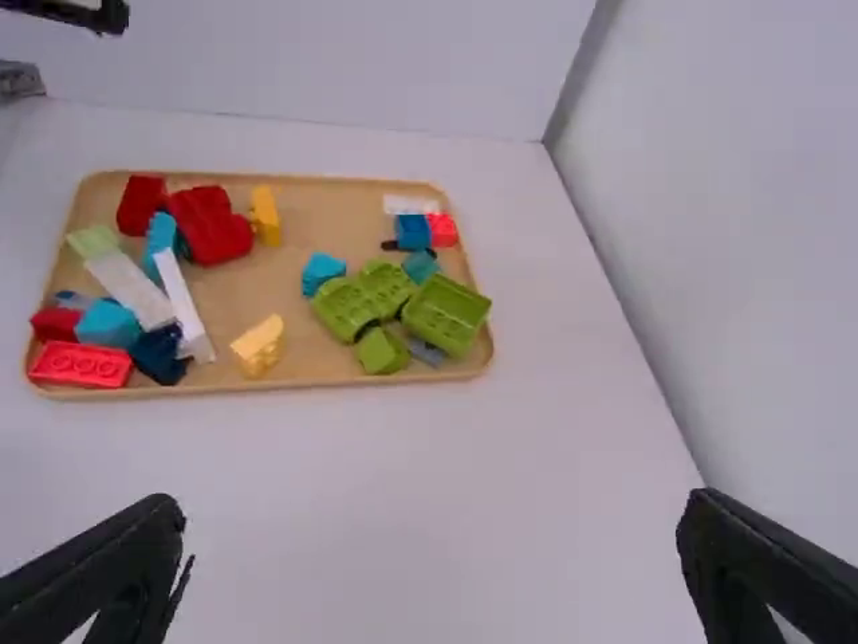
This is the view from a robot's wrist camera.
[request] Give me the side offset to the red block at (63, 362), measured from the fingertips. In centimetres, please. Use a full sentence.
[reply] Lining my fingers up with the red block at (63, 362) takes a sideways move of 27.8 cm left.
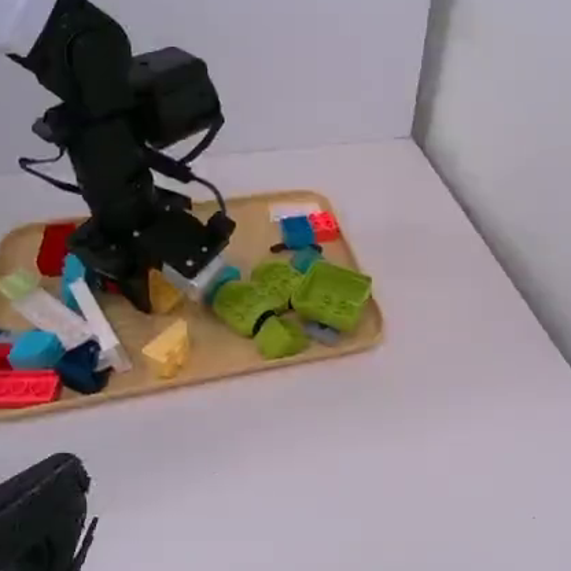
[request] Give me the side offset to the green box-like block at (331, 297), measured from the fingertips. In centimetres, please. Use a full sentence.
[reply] Lining my fingers up with the green box-like block at (331, 297) takes a sideways move of 1.2 cm left.
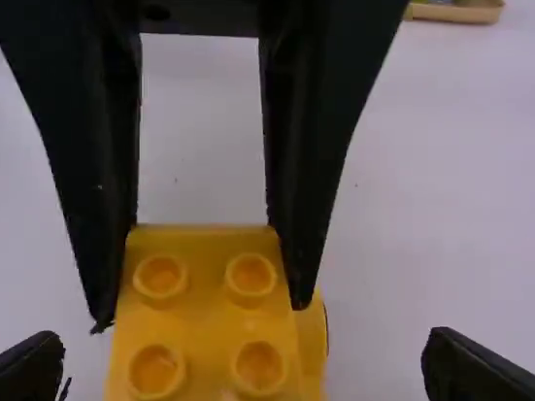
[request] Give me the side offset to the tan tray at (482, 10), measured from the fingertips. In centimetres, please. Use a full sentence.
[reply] Lining my fingers up with the tan tray at (482, 10) takes a sideways move of 22.4 cm right.
